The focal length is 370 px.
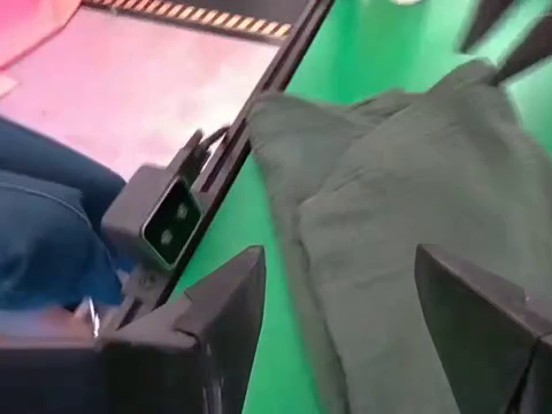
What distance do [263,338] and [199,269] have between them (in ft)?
0.198

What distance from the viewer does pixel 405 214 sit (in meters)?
0.249

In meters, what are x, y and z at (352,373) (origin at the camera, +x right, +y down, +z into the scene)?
(0.042, 0.090, 0.198)

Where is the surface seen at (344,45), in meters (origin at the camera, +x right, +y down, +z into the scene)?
(0.067, -0.157, 0.358)

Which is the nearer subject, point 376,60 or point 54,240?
point 54,240

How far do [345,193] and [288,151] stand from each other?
58mm

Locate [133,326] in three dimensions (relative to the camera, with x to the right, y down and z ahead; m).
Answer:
(-0.024, 0.020, 0.064)

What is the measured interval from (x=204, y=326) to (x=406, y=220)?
210 millimetres

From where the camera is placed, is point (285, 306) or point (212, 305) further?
point (285, 306)

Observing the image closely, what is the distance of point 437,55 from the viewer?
0.340 m

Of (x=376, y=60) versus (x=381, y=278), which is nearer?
(x=381, y=278)

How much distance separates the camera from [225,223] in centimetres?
25.7

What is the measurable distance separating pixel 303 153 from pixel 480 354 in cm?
22.5

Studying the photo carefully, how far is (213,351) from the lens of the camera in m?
0.065

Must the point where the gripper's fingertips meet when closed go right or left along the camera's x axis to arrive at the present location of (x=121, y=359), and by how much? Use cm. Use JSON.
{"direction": "left", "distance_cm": 3.4}

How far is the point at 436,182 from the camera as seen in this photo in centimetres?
25.7

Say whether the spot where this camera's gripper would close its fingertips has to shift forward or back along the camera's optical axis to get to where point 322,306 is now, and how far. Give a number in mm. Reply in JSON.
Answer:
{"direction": "forward", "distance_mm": 112}

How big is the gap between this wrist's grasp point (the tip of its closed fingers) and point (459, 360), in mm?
39

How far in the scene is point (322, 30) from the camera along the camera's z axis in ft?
1.223

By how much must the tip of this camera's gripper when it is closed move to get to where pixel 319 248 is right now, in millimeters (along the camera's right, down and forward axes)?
(9, 8, 131)

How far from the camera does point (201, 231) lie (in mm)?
253

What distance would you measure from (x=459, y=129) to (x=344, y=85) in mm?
105

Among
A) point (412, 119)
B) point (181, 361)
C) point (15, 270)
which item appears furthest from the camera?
point (412, 119)

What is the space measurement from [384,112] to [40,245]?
0.839ft

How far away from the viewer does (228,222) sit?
257mm

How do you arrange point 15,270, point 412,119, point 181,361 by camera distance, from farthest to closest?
point 412,119 → point 15,270 → point 181,361

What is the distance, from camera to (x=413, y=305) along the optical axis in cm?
21.6
